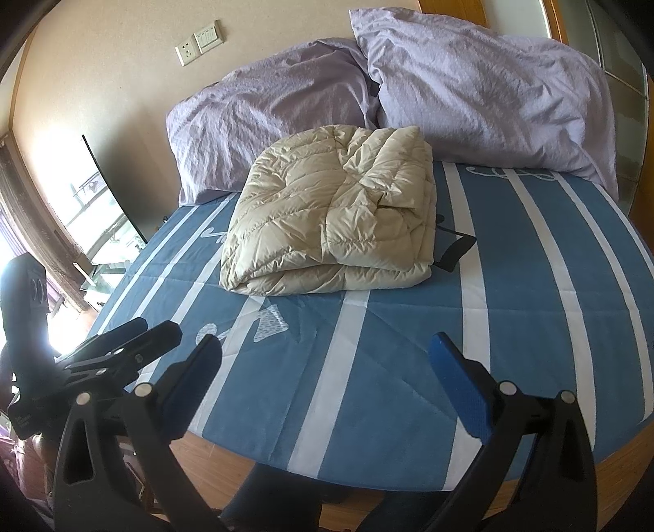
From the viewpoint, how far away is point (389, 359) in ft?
0.698

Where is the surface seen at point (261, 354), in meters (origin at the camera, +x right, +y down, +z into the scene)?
(-0.067, 0.090, 0.246)

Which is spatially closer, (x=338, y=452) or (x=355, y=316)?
(x=338, y=452)

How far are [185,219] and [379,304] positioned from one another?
0.541m

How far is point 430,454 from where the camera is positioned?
14.1 centimetres

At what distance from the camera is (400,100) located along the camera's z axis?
388 millimetres

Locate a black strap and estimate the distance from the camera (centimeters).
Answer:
[454, 249], 28.6 centimeters

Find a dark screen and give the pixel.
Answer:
(101,195)

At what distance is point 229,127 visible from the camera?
0.495 metres

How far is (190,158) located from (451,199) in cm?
62.1

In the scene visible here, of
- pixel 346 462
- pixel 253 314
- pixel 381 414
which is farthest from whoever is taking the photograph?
pixel 253 314

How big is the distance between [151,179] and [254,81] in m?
0.662

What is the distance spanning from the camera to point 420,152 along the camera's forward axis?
0.296 meters

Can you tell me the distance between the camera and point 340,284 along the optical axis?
27.3cm

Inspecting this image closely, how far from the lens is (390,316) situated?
0.245 meters

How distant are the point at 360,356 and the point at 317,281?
9.4 centimetres

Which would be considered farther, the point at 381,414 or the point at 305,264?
the point at 305,264

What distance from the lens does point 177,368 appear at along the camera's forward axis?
7.6 centimetres

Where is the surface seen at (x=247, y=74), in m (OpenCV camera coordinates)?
(-0.182, -0.450, 0.437)
